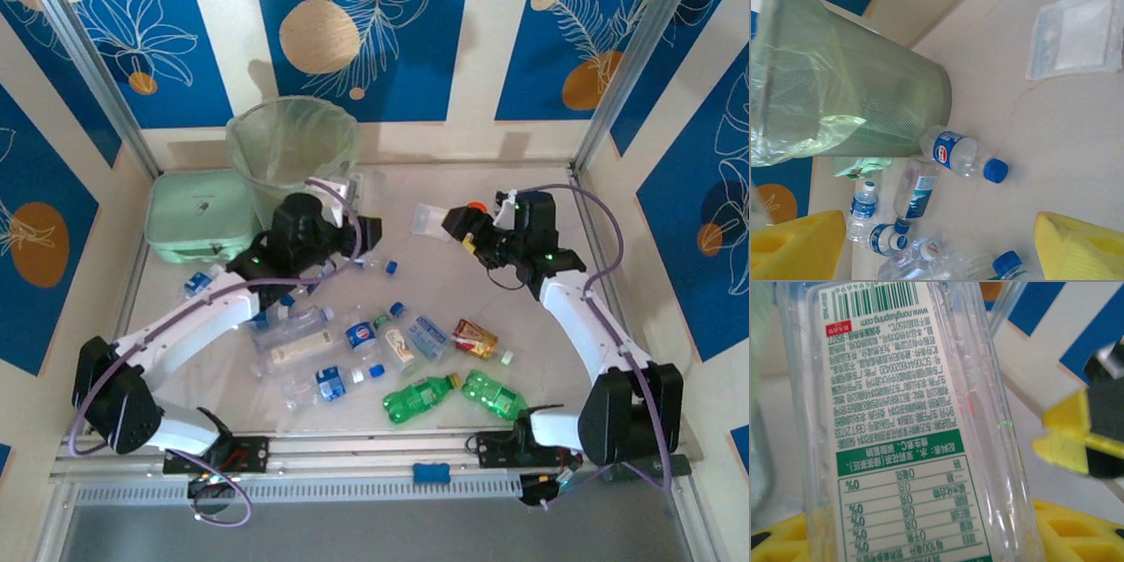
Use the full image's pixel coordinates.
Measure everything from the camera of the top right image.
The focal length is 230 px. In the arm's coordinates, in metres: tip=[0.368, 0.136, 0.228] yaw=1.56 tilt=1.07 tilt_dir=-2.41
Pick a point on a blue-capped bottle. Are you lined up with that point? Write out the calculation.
Blue-capped bottle: pixel (957, 154)
Going straight down, the gripper lands at: (1108, 206)
Gap right in the picture ≈ -0.152 m
Gap up in the picture ≈ 0.064 m
Picture right, in the arm's axes = (cos(yaw), sin(yaw)) = (cos(1.56), sin(1.56)) = (0.011, 1.000)
Picture up, in the arm's axes = (-sin(yaw), cos(yaw)) = (-1.000, 0.011)
Move = gap right × picture right + gap up × picture up = -0.152 × (0.011, 1.000) + 0.064 × (-1.000, 0.011) = (-0.066, -0.151) m
Target = tip + move = (0.368, 0.136) + (-0.066, -0.151) = (0.302, -0.015) m
Length of the move = √((-0.066)² + (-0.151)²) = 0.165 m
Lined up (within 0.02 m)? 0.165 ≥ 0.02, so no
